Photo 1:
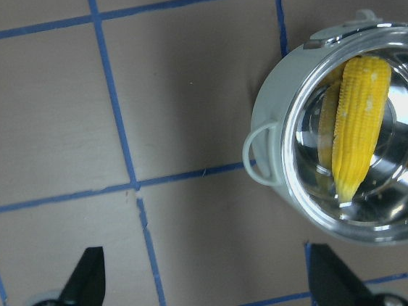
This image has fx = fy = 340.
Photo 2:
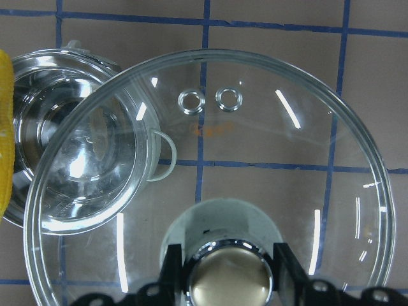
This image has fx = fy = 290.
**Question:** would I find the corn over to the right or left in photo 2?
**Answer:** left

